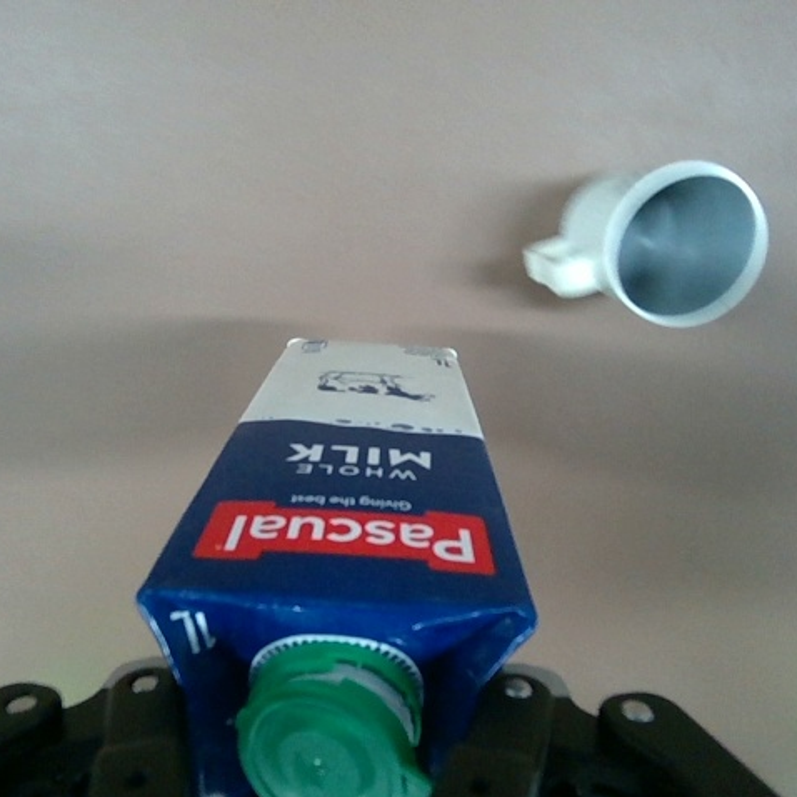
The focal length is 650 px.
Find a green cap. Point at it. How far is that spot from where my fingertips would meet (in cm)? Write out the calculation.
Where the fingertips would meet: pixel (346, 651), depth ≈ 16.4 cm
Green cap: pixel (334, 731), depth ≈ 10.2 cm
Forward = object depth - fingertip depth = 10.2 - 16.4 = -6.2 cm
Right of the fingertips ≈ 0.2 cm
Down from the fingertips ≈ -1.1 cm
Straight-line distance = sqrt(forward^2 + right^2 + down^2) = sqrt((-6.2)^2 + 0.2^2 + (-1.1)^2) = 6.3 cm
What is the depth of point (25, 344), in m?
0.439
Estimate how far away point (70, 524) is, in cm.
48.8
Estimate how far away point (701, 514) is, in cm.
50.4
